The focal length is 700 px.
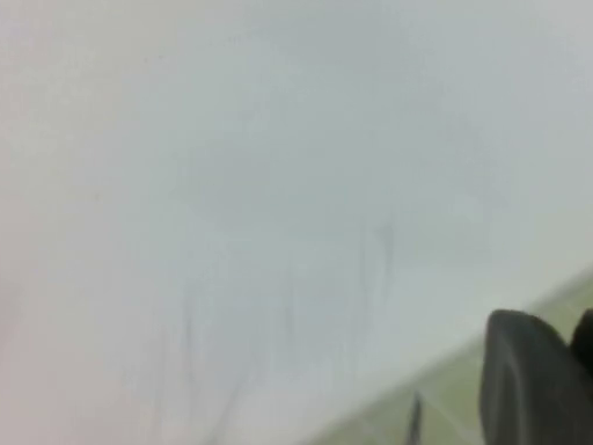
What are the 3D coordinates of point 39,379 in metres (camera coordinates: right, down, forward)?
(-0.101, 0.062, 0.276)

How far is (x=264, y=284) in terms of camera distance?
325 millimetres

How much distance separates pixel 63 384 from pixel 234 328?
0.267 feet

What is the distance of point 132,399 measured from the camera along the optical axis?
0.319 m

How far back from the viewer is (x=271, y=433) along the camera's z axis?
1.351 ft

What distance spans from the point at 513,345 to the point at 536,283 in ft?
1.377

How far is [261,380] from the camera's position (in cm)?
37.4

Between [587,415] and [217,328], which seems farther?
[217,328]

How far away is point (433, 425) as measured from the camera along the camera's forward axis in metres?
0.439

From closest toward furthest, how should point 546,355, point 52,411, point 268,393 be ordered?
point 546,355 → point 52,411 → point 268,393

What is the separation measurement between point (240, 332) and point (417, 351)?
6.44 inches

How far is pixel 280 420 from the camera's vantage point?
0.410m

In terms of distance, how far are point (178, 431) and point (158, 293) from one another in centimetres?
10.5

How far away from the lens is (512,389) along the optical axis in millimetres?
92

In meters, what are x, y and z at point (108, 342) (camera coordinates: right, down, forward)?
(-0.077, 0.049, 0.286)

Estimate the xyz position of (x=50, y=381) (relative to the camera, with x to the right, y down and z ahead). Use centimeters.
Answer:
(-9.8, 6.3, 28.0)

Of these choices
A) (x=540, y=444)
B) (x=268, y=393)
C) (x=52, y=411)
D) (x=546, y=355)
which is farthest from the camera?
(x=268, y=393)

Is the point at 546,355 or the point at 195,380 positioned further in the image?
the point at 195,380

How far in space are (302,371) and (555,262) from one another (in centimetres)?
20.8

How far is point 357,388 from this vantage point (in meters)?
0.442

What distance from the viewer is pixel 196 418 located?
0.360 meters

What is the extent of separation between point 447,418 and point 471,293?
0.262ft
